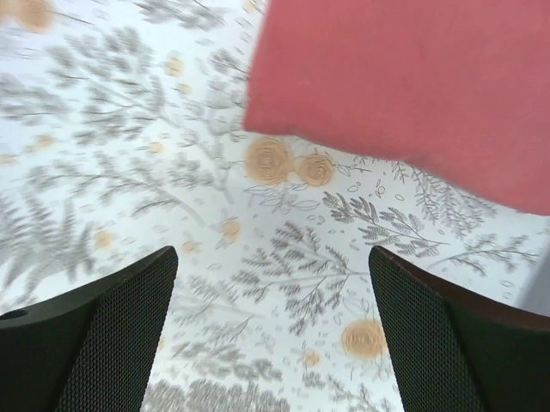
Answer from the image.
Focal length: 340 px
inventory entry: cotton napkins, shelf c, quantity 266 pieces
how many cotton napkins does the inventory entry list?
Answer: it lists 266 pieces.
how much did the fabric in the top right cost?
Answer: i can't tell its price from a photo.
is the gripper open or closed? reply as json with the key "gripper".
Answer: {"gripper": "open"}
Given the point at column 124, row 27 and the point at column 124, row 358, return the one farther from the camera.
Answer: point at column 124, row 27
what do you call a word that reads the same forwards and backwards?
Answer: a palindrome
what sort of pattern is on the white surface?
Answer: it has grey leafy sprigs with tan-gold round dots scattered among them.
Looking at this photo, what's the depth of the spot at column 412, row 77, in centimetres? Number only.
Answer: 26.3
